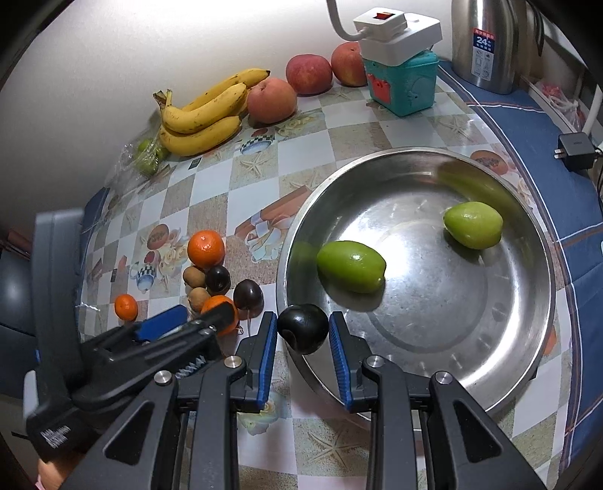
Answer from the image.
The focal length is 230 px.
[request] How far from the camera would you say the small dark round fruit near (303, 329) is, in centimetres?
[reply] Roughly 11.7 centimetres from the viewpoint.
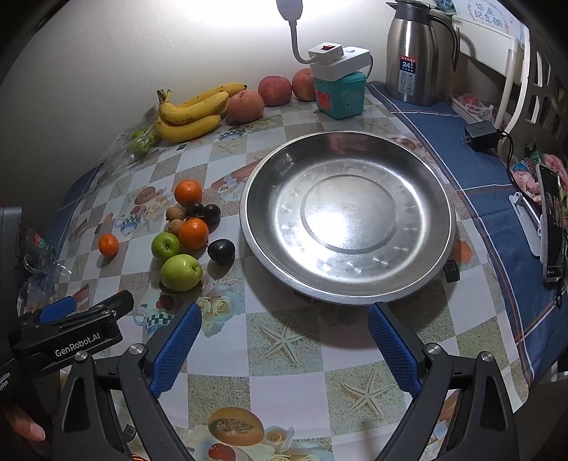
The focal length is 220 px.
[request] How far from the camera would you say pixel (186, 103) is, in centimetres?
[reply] Roughly 38.0 centimetres from the viewpoint.
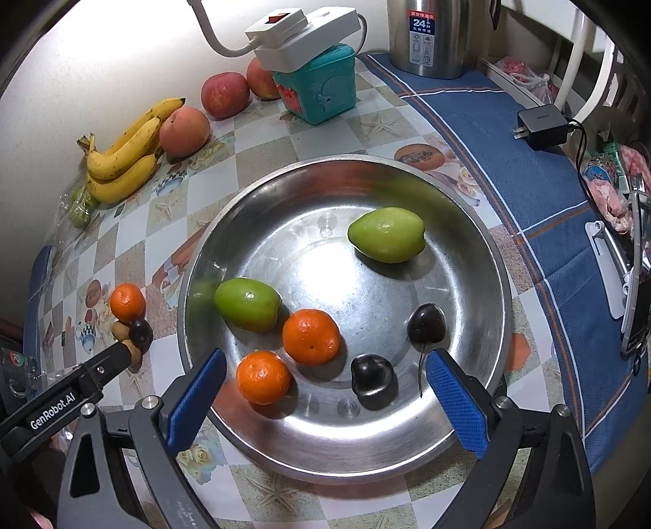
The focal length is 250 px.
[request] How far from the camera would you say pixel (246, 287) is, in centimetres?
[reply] Roughly 16.5 centimetres from the viewpoint.
